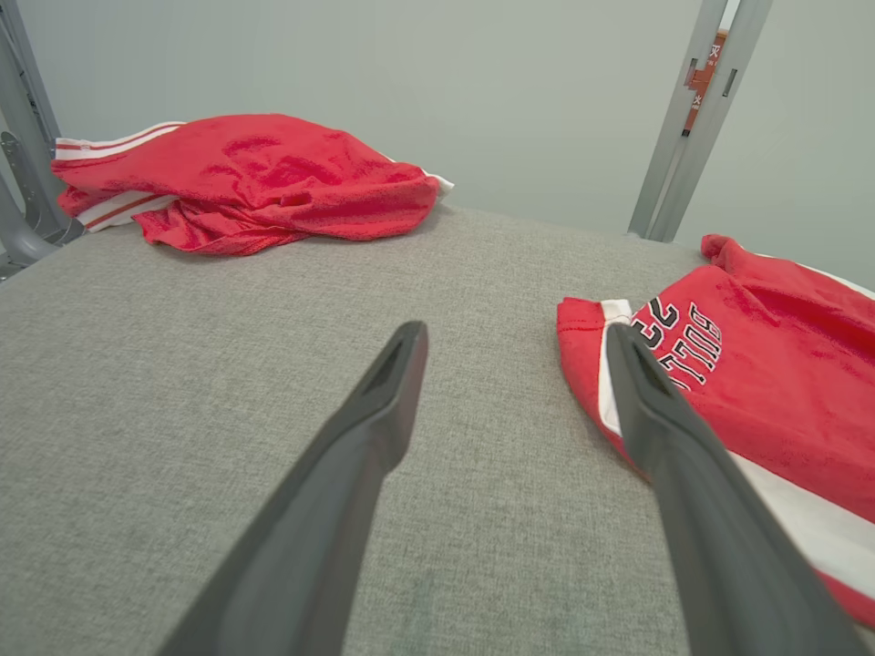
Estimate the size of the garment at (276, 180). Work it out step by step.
Real size ≈ 26.2 cm
Edge pixels: (61, 205), (412, 165)
Size in the image = √((412 - 61)² + (205 - 165)²) = 353 px
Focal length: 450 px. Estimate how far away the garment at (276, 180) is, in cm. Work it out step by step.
Depth = focal length × real size / size in the image = 450 × 26.2 / 353 = 33.4 cm
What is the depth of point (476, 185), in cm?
71.3
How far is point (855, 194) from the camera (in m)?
0.65
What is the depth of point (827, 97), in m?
0.58
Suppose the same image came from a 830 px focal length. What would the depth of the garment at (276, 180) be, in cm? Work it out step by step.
Depth = focal length × real size / size in the image = 830 × 26.2 / 353 = 61.6 cm
